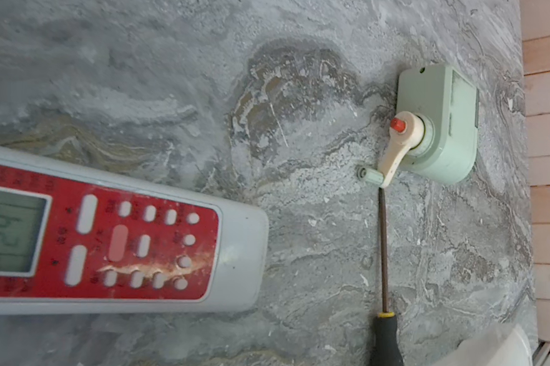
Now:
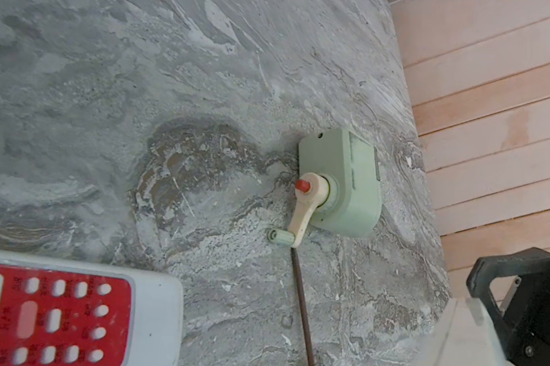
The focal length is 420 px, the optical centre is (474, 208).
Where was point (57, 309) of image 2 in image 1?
[146, 235]
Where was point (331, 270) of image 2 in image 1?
[416, 214]
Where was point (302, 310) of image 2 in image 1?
[383, 252]
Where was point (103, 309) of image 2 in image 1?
[191, 239]
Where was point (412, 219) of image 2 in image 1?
[504, 167]
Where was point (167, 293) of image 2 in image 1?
[253, 227]
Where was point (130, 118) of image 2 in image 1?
[232, 36]
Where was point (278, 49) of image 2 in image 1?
out of view
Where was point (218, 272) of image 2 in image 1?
[306, 206]
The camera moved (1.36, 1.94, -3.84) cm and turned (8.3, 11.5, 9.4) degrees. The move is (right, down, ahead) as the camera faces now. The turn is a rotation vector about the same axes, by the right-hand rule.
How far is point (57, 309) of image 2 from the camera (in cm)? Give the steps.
Same point in image 1: (146, 235)
Lens distortion: small, but non-square pixels can throw off triangulation
Depth ≈ 18.4 cm
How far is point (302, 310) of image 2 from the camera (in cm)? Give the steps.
Same point in image 1: (383, 252)
Lens distortion: small, but non-square pixels can throw off triangulation
Depth ≈ 35.5 cm
